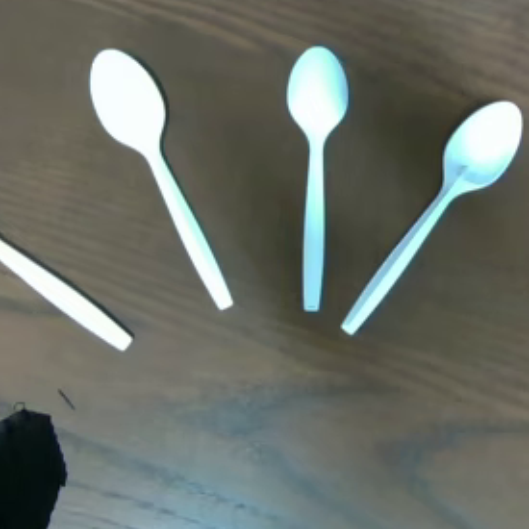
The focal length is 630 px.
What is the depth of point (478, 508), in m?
0.327
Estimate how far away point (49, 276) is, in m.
0.343
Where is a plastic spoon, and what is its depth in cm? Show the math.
Pixel: (127, 97)
Edge pixels: (102, 51), (229, 305)
Size in pixels = √((229 − 102)² + (305 − 51)²) = 284 px
Actual size ≈ 16.9 cm
Distance = focal length × actual size ÷ size in pixels = 630 × 16.9 ÷ 284 = 37.5 cm
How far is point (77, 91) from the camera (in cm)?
37.7
